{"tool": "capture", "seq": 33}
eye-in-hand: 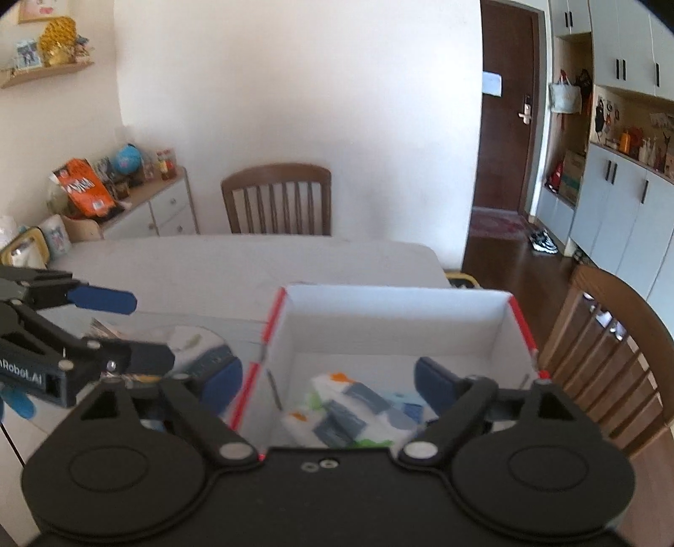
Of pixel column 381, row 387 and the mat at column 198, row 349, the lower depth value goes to pixel column 381, row 387.
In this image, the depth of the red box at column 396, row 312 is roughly 14.5 in.
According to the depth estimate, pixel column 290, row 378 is 15.1 in from the camera.
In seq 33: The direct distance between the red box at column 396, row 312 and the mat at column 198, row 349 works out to 11.4 in.
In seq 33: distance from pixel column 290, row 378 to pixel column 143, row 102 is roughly 58.2 in
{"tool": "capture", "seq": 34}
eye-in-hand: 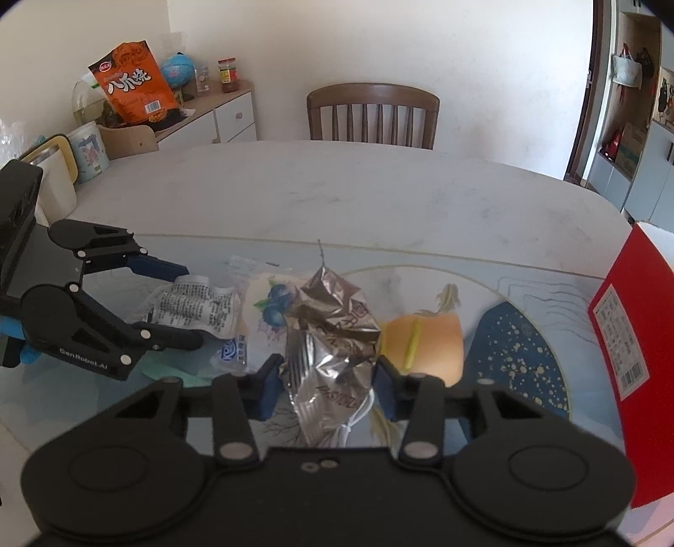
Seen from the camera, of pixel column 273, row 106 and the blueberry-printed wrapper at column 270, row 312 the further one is pixel column 273, row 106.
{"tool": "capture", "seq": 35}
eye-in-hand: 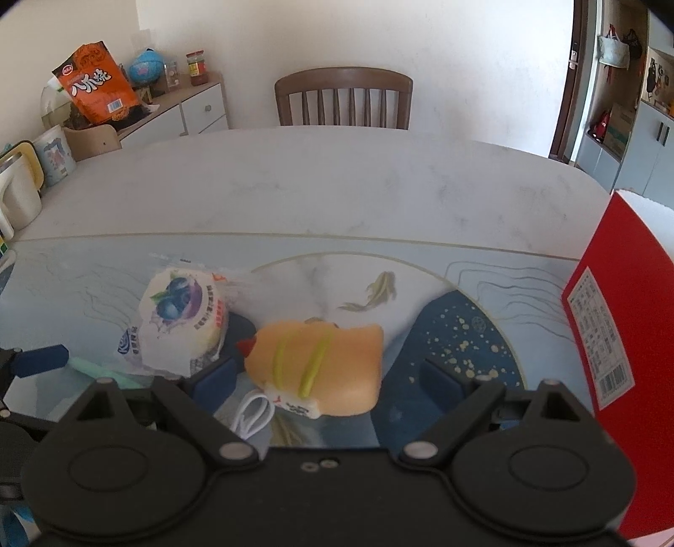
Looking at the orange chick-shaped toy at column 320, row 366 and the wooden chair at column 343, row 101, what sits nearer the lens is the orange chick-shaped toy.
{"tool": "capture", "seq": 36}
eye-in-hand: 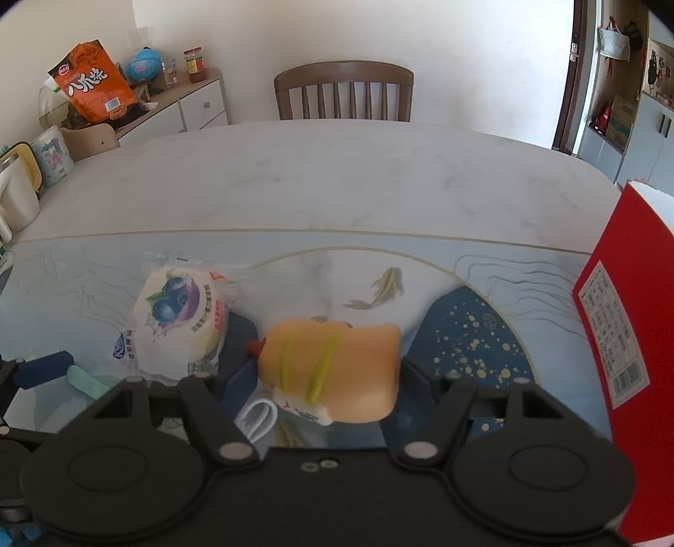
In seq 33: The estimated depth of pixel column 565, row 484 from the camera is 1.5 in.
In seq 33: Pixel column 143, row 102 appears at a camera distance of 43.1 in.
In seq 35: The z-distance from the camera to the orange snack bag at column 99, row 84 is 18.0 in.
